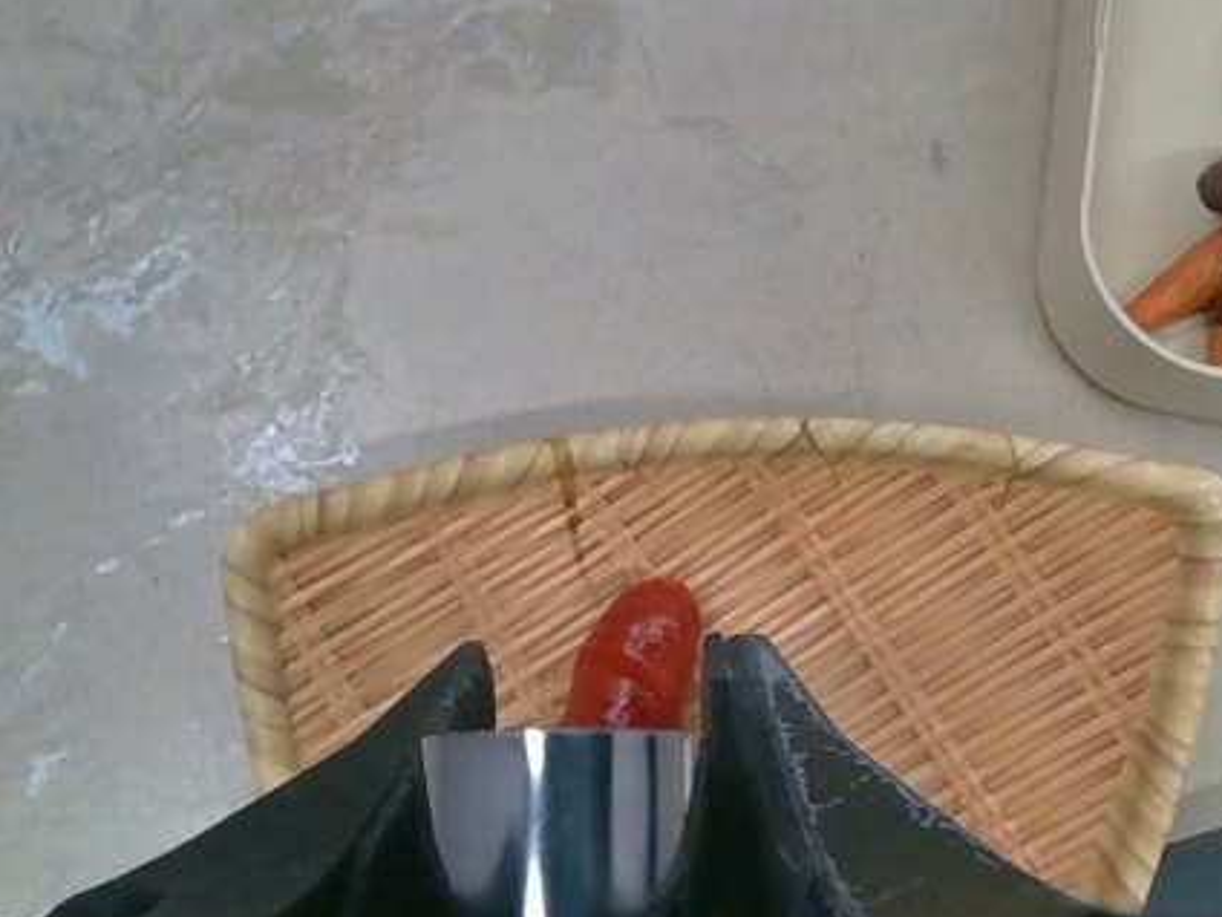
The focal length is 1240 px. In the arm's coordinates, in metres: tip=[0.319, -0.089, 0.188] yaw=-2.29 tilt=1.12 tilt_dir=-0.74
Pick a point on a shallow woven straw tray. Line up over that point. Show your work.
Shallow woven straw tray: at (984, 575)
Spot straight below the gripper: (615, 726)
Gap right in the picture ≈ 0.087 m
Gap up in the picture ≈ 0.035 m
Picture right, in the arm's axes = (cos(yaw), sin(yaw)) = (cos(-2.29), sin(-2.29)) = (-0.659, -0.752)
Picture up, in the arm's axes = (-sin(yaw), cos(yaw)) = (0.752, -0.659)
Move = gap right × picture right + gap up × picture up = 0.087 × (-0.659, -0.752) + 0.035 × (0.752, -0.659) = (-0.031, -0.088) m
Target = tip + move = (0.319, -0.089) + (-0.031, -0.088) = (0.288, -0.177) m
Length of the move = √((-0.031)² + (-0.088)²) = 0.093 m
Lined up already (within 0.02 m)? 0.093 ≥ 0.02, so no
